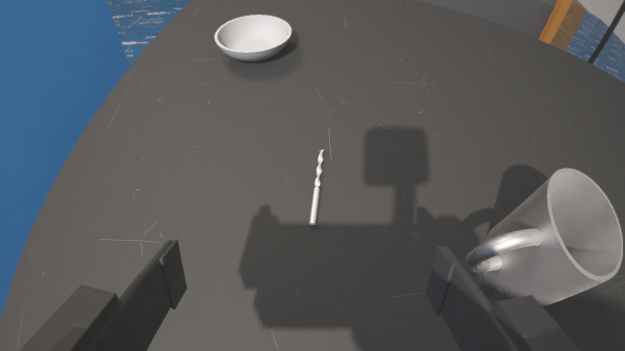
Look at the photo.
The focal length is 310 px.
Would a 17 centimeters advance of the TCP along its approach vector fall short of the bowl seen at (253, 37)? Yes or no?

yes

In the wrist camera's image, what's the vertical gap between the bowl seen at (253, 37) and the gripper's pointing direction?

13.0 centimeters up.

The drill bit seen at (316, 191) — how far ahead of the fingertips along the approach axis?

Still 10.8 centimeters.

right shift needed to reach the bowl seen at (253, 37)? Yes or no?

no

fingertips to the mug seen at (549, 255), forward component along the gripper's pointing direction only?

1.4 centimeters forward.

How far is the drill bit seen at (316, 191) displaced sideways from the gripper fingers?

It's 0.6 centimeters to the right.

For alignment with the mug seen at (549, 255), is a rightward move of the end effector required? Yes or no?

yes

